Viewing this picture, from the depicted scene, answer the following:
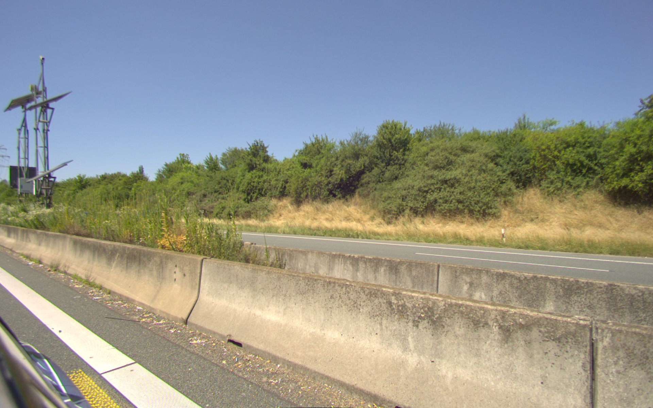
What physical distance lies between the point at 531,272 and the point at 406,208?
17185 mm

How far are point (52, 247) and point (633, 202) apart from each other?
2710 centimetres

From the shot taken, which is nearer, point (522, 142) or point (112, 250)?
point (112, 250)

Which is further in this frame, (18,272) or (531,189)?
(531,189)

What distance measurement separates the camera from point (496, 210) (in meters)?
22.6

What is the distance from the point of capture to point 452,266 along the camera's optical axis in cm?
1020

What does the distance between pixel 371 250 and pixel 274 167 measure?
27.2 metres

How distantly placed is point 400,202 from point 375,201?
3510 millimetres

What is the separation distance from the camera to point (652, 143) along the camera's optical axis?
18.3 metres

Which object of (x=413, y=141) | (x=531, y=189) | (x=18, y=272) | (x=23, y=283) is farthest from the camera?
(x=413, y=141)

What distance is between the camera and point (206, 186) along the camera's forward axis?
4940 centimetres

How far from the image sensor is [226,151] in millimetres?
54254

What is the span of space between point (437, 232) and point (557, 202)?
8.32 m

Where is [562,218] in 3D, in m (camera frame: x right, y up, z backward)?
(14.12, -0.87, -19.91)

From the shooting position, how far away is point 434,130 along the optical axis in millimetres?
29834

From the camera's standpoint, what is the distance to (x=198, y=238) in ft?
21.5

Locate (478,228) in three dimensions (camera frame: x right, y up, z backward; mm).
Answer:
(10475, -1666, -22708)

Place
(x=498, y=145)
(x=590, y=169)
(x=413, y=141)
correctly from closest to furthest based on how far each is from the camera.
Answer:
(x=590, y=169) → (x=498, y=145) → (x=413, y=141)

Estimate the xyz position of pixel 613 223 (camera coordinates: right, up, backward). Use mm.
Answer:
(16087, -1097, -18721)

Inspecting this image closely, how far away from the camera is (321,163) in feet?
119

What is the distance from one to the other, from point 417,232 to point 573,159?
11257 millimetres

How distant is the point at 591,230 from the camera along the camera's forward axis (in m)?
18.7

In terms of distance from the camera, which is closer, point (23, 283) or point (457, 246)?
point (23, 283)
